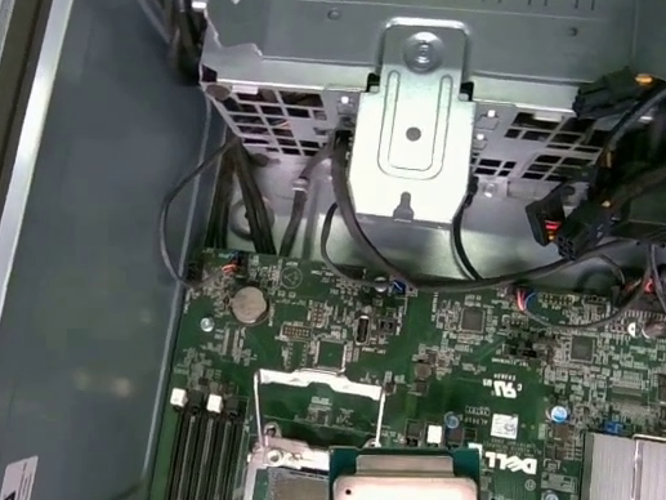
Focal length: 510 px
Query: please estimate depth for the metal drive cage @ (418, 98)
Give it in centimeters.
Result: 21.0 cm.
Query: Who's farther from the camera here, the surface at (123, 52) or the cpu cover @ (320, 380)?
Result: Looks like the cpu cover @ (320, 380).
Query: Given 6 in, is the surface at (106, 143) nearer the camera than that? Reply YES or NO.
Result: NO
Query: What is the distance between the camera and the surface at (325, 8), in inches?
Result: Estimated at 8.6 in.
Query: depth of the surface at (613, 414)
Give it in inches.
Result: The depth is 10.4 in.
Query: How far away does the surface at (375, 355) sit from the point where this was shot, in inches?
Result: It's 10.9 in away.
